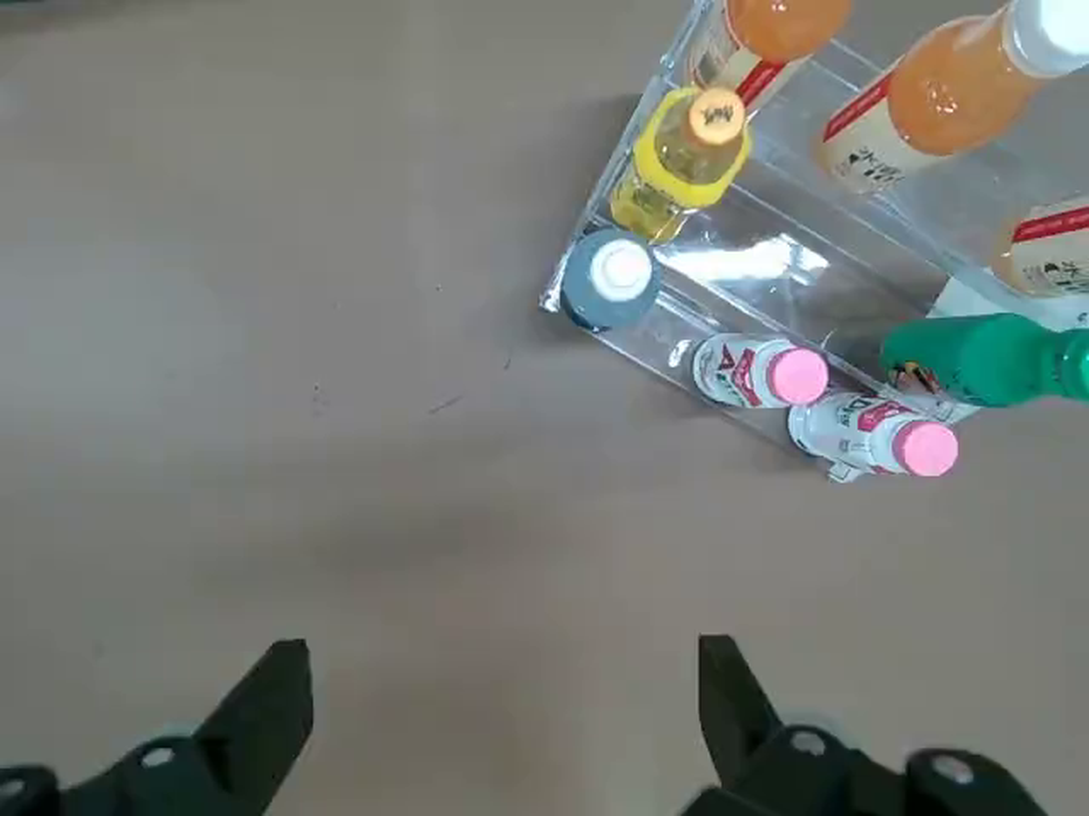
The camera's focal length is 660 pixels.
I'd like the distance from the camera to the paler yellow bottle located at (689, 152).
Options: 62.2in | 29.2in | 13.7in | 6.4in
13.7in
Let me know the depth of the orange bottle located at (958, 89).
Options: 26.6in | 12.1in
12.1in
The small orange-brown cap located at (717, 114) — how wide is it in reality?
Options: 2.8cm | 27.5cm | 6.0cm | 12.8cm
2.8cm
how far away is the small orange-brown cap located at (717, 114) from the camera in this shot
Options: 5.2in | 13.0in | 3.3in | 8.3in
13.0in
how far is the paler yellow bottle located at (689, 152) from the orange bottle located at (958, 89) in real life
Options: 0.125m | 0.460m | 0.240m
0.125m
